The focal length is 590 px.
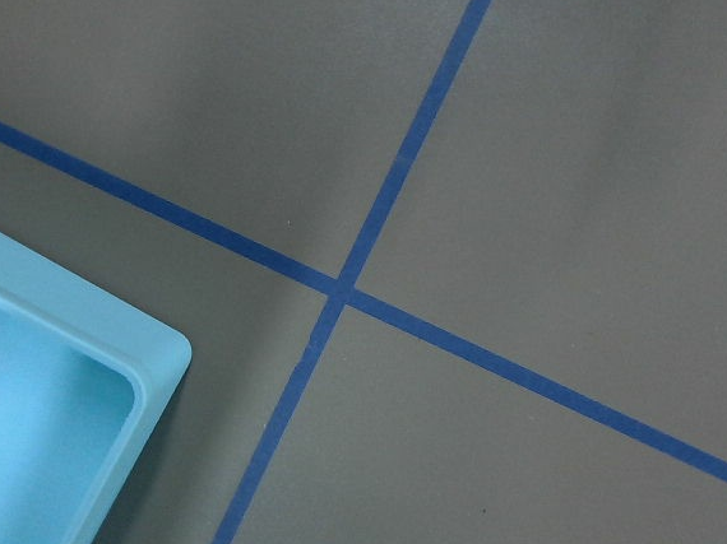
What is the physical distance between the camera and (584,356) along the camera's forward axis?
33.0cm

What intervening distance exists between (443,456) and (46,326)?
0.707 ft

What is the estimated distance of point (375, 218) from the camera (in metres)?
0.326

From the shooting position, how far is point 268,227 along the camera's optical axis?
32.6cm

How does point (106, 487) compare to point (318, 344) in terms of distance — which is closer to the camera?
point (106, 487)

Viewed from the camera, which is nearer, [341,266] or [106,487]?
[106,487]

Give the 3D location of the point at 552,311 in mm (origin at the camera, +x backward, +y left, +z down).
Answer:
(-329, -105, 22)

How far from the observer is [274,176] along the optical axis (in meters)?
0.325

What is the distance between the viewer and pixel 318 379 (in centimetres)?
33.0

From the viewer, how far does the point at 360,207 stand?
1.070 ft

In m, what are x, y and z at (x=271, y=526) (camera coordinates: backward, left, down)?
(-0.333, 0.053, 0.146)

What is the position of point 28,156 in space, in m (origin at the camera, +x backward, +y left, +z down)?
(-0.324, 0.185, -0.064)

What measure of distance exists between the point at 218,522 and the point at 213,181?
0.636 feet

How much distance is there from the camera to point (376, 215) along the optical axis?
326mm

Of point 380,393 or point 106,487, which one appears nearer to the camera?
point 106,487

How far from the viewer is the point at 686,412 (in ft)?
1.089

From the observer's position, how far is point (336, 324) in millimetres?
329

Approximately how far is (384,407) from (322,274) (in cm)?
8.3

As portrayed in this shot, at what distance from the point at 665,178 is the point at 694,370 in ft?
0.355

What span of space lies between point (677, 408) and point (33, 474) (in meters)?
0.365

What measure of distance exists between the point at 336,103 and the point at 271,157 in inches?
1.82
